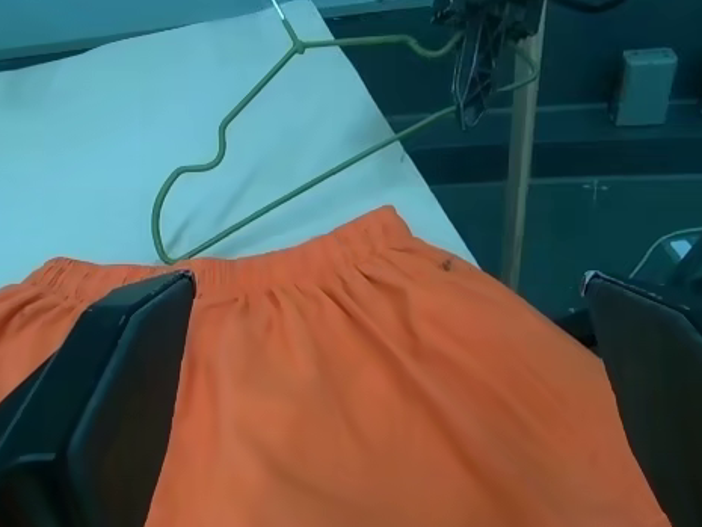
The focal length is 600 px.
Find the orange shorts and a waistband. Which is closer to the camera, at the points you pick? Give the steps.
Orange shorts: pixel (388, 426), depth ≈ 26.0 cm
Waistband: pixel (80, 281), depth ≈ 36.0 cm
Compare the depths: 26.0 < 36.0
Answer: orange shorts
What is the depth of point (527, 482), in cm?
23.2
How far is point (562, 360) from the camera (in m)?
0.27
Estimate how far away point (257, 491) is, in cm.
24.1
